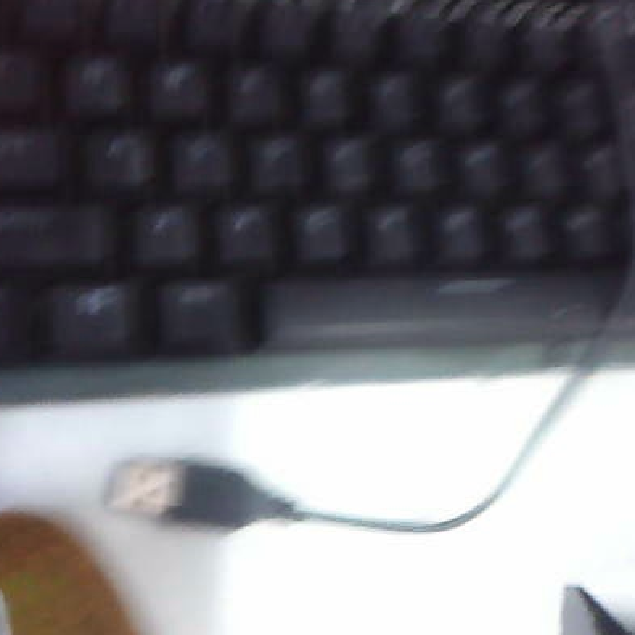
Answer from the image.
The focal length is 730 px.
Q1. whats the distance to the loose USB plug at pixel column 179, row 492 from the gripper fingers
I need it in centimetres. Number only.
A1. 9.5

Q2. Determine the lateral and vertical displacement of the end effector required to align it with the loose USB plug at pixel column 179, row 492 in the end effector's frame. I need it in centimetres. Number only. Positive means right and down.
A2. -3.4, 5.1

